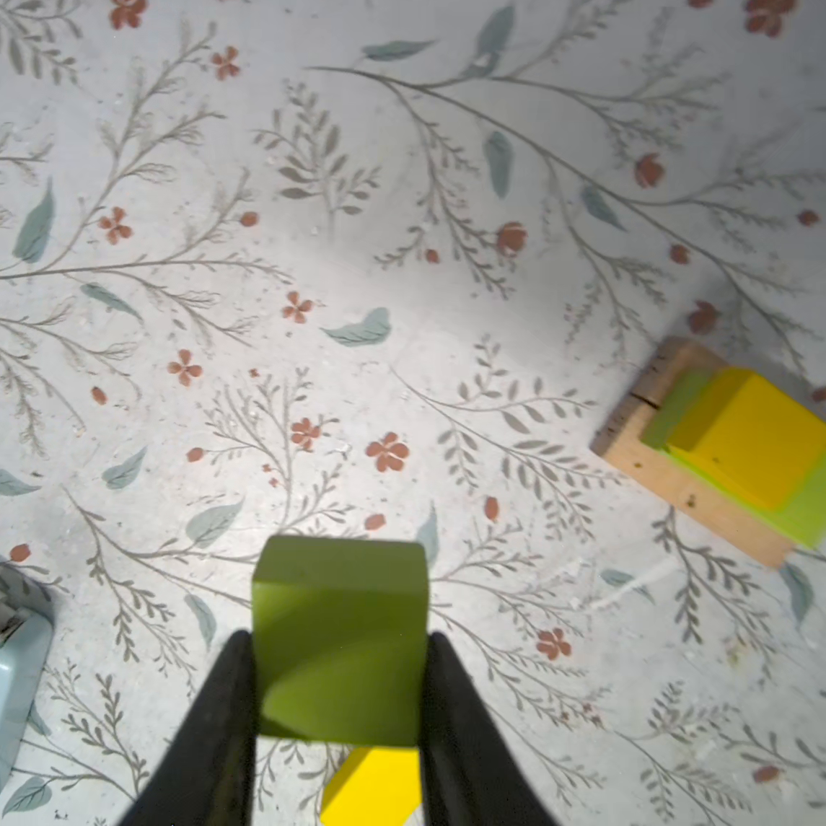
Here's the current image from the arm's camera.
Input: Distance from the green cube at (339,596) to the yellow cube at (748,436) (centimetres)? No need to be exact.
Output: 14 centimetres.
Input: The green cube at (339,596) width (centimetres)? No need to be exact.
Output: 3 centimetres.
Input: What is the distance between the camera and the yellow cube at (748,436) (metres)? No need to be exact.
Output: 0.15 metres.
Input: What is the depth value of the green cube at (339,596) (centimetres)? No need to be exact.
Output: 8 centimetres.
